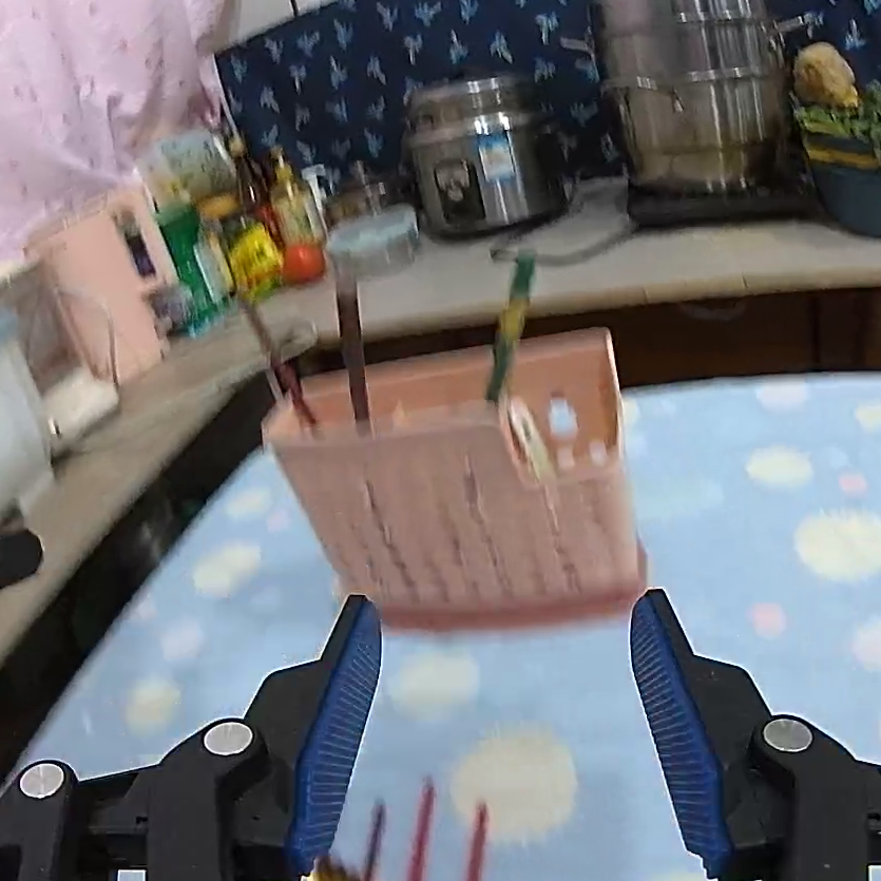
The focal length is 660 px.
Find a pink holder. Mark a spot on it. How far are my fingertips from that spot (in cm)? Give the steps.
Where the fingertips would meet: at (511, 631), depth ~ 12.9 cm
Pink holder: at (427, 510), depth ~ 33.8 cm
Ahead = object depth - fingertip depth = 33.8 - 12.9 = 20.9 cm
Right of the fingertips ~ -4.2 cm
Down from the fingertips ~ -0.6 cm
Distance = sqrt(ahead**2 + right**2 + down**2) = sqrt(20.9**2 + (-4.2)**2 + (-0.6)**2) = 21.3 cm
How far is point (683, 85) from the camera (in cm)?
75.9
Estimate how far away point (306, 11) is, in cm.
108.5
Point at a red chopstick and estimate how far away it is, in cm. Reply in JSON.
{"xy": [427, 796], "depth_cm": 29.1}
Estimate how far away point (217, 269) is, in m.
0.956
